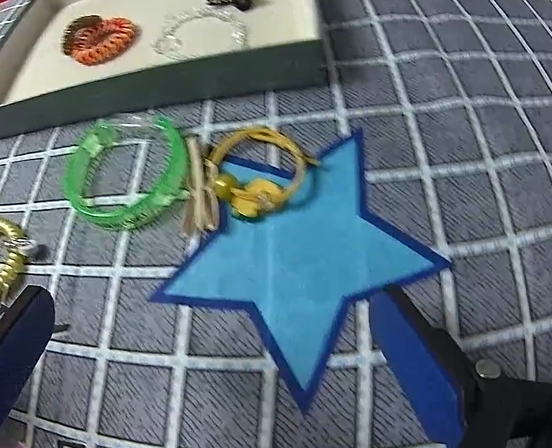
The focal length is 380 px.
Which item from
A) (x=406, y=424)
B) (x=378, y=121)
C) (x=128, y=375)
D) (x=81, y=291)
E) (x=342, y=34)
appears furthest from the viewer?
(x=342, y=34)

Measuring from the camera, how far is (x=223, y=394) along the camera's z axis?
0.147 m

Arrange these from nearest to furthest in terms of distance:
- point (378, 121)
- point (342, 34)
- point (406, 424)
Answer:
point (406, 424) → point (378, 121) → point (342, 34)

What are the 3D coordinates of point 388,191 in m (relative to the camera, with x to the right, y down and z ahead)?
(0.055, -0.015, 0.179)

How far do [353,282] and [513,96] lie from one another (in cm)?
15.8

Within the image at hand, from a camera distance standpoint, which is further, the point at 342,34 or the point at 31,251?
the point at 342,34

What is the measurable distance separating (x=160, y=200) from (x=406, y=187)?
0.125 metres

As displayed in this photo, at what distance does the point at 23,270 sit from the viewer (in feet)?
0.601

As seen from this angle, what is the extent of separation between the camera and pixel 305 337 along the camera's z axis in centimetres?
15.4

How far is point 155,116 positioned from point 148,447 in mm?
188

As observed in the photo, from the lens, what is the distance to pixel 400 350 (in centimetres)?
9.4

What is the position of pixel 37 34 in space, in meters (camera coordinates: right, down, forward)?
(-0.248, -0.200, 0.305)

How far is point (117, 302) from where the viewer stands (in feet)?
0.557

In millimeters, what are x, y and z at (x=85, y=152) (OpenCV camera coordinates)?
(-120, -44, 214)

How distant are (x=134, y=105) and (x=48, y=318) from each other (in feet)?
0.546

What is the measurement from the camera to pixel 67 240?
0.189m

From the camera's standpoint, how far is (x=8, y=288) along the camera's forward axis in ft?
0.585

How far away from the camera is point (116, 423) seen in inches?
5.62

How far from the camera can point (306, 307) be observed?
0.160 metres

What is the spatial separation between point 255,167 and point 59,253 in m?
0.119

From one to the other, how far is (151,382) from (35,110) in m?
0.197

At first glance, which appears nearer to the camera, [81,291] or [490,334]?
[490,334]

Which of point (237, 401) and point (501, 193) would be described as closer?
point (237, 401)
